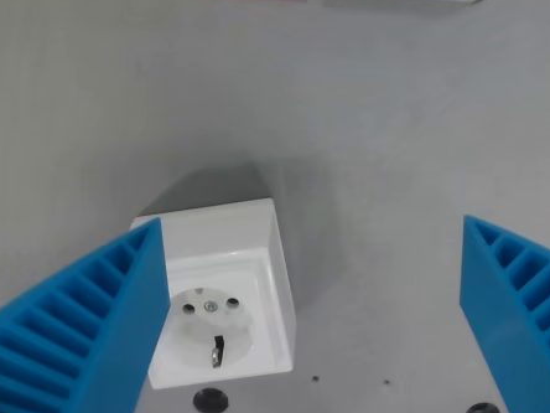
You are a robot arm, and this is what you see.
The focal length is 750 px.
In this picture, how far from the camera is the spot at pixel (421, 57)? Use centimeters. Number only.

30.2

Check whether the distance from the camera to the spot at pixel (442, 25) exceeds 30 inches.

No

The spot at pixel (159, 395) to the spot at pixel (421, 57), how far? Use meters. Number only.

0.210

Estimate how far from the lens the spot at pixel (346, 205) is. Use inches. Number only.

13.1

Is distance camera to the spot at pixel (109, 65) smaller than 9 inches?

No

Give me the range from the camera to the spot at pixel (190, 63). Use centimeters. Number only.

30.7

